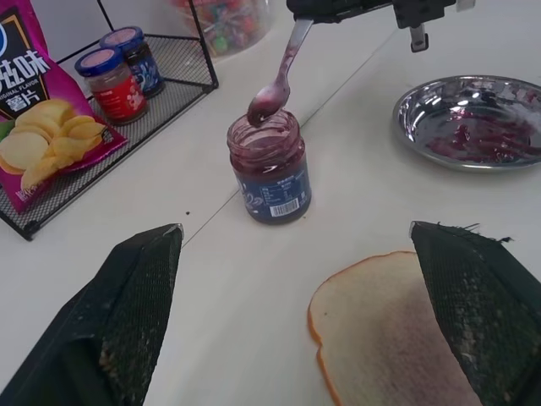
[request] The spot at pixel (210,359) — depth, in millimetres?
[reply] ~209 millimetres
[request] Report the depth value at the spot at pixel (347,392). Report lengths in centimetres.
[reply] ~17.3 centimetres
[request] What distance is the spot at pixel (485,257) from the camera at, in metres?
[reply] ~0.070 metres
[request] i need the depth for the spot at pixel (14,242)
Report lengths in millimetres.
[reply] ~319 millimetres
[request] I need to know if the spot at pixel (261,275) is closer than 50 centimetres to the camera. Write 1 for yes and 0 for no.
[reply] 1
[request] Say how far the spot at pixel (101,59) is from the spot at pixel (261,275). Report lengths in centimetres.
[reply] ~32.4 centimetres
